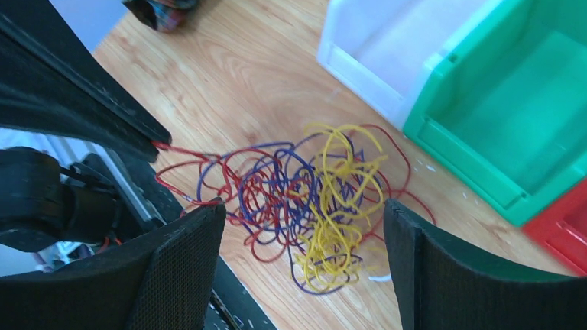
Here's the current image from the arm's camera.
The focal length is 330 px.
What horizontal direction, left or right, takes the green plastic bin seen at (529, 108) to the white bin seen at (396, 26) in this picture?
Answer: left
Which vertical direction in the image is the white bin seen at (396, 26) from the green plastic bin seen at (529, 108)? Answer up or down.
Answer: up
